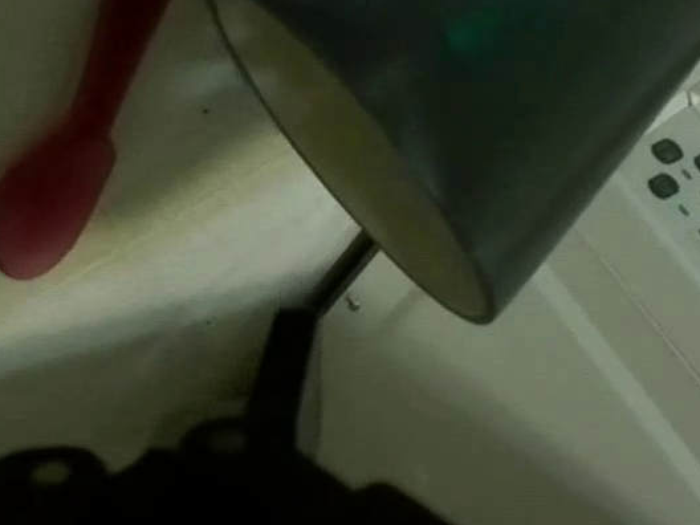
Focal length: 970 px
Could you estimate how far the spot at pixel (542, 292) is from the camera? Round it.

37 centimetres.

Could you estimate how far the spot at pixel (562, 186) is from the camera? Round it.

19 centimetres.

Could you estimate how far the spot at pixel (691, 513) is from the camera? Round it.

36 centimetres.

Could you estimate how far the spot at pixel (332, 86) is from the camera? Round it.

18 centimetres.

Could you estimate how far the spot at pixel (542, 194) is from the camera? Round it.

18 centimetres.

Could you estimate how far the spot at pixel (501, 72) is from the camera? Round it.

18 centimetres.

